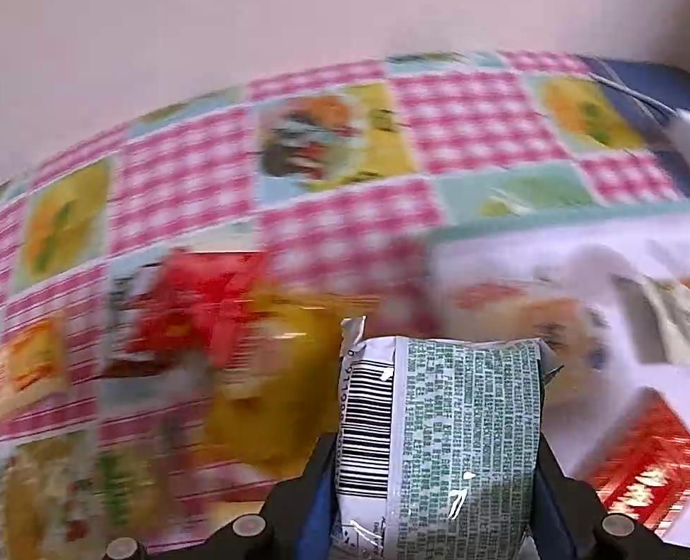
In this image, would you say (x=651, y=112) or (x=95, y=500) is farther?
(x=651, y=112)

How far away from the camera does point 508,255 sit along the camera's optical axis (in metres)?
0.257

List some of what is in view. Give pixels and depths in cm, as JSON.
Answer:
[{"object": "pale green snack pack", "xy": [438, 448], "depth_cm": 9.1}, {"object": "checkered tablecloth", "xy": [466, 118], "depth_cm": 33.8}]

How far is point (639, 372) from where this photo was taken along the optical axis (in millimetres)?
205

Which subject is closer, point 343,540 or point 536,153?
point 343,540

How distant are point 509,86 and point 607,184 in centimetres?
13.6

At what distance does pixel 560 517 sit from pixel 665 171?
0.360 metres

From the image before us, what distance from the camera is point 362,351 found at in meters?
0.105

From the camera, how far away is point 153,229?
1.013ft

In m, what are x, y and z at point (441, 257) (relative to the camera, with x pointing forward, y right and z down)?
(0.255, 0.057, -0.013)

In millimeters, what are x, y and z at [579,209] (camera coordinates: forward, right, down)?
(242, 144, -48)

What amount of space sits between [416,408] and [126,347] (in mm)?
186

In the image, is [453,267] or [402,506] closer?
[402,506]

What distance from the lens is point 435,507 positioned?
0.086 meters

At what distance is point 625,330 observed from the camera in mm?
220

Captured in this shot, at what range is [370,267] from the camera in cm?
26.7

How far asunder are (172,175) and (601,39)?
1.549ft

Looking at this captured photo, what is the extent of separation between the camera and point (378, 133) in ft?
1.091
